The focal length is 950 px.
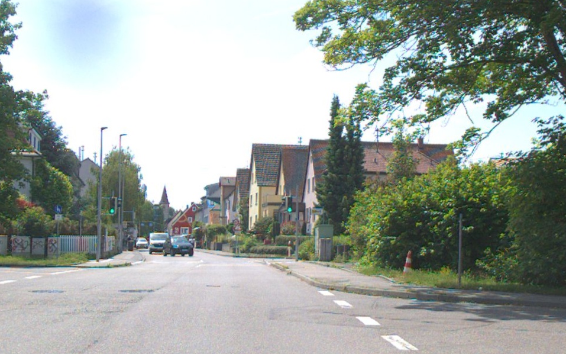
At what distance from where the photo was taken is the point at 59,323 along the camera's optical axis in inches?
565

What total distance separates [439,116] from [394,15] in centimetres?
286

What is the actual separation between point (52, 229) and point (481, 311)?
4648 centimetres

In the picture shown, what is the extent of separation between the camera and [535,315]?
1706 centimetres

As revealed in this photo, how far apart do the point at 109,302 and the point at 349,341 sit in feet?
22.1

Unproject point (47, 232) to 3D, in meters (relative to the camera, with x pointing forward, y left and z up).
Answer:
(59.84, 14.88, -3.33)

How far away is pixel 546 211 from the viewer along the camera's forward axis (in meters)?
22.4

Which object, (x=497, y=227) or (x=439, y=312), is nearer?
(x=439, y=312)

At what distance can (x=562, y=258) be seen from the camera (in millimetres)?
20943

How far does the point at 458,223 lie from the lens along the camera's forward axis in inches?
1116

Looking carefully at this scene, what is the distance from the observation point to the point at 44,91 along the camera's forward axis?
143 feet

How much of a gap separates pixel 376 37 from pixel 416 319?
9353mm

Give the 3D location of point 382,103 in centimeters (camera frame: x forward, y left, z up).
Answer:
(2466, -255, 179)

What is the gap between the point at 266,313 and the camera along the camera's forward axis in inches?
659

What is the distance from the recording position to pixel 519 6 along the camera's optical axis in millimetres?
23076

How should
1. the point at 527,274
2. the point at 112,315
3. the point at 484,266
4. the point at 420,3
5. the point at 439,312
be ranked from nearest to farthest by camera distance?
the point at 112,315 → the point at 439,312 → the point at 420,3 → the point at 527,274 → the point at 484,266

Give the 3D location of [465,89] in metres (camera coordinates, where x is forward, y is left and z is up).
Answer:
(25.11, -4.75, 2.16)

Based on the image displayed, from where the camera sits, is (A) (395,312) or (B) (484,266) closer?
(A) (395,312)

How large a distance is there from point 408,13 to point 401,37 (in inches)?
25.9

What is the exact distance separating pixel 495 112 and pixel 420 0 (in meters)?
5.69

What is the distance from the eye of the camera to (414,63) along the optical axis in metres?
23.6

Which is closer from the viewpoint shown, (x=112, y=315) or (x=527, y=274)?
(x=112, y=315)

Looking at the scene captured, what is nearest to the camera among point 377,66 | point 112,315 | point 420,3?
point 112,315
